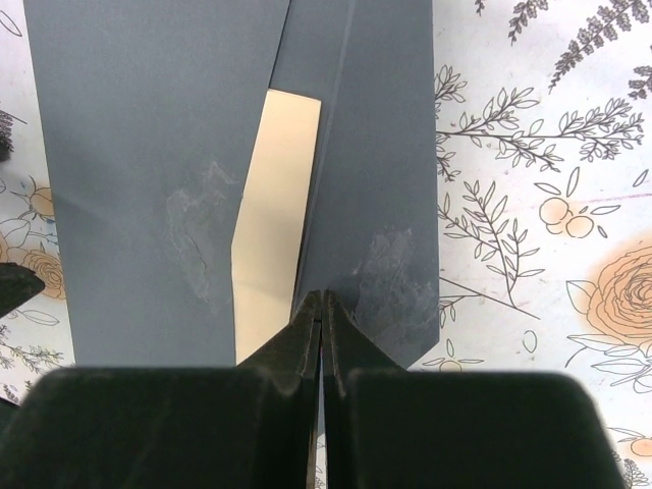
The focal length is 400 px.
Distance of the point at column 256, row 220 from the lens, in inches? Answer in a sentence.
The point at column 256, row 220 is at a depth of 5.9 in.
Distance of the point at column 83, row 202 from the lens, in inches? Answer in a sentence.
The point at column 83, row 202 is at a depth of 6.5 in.
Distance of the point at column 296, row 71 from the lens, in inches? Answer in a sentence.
The point at column 296, row 71 is at a depth of 5.0 in.
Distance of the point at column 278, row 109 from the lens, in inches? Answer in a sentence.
The point at column 278, row 109 is at a depth of 5.1 in.
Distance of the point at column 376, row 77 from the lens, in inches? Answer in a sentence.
The point at column 376, row 77 is at a depth of 4.8 in.
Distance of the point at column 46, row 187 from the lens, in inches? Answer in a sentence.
The point at column 46, row 187 is at a depth of 6.6 in.
